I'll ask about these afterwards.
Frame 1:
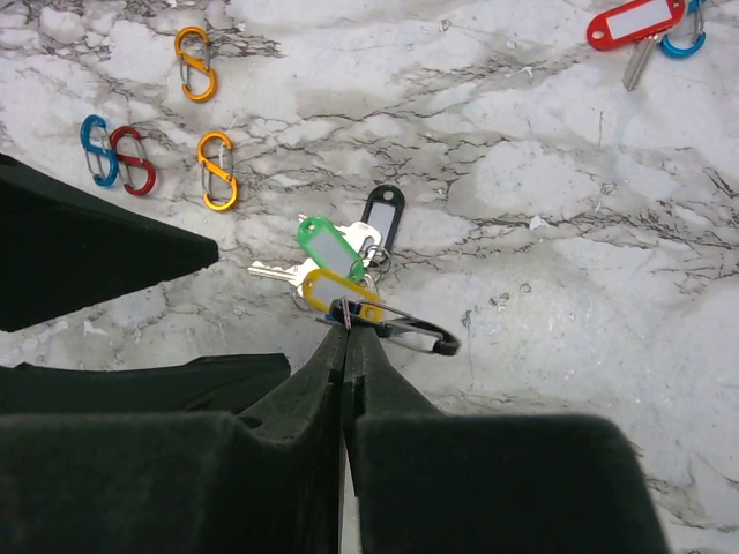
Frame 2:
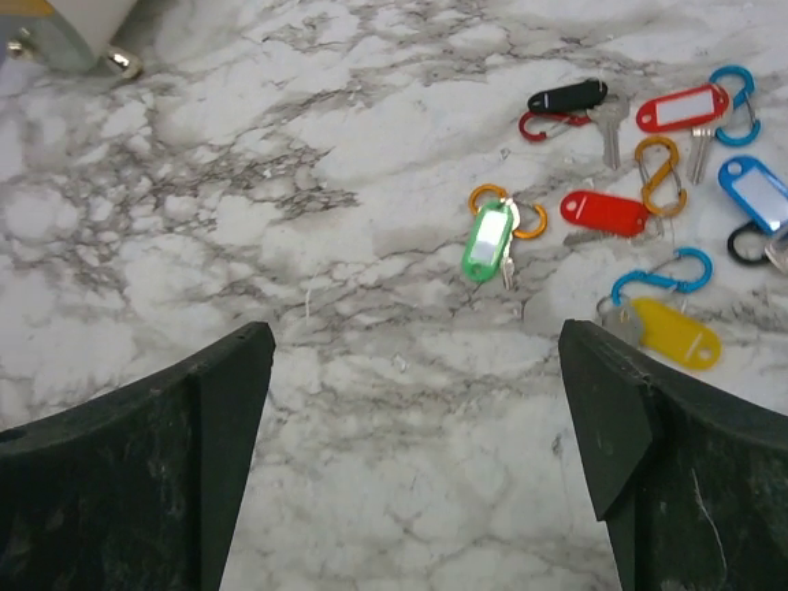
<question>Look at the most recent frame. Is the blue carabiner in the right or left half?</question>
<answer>right</answer>
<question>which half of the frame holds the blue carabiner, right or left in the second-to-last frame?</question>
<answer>left</answer>
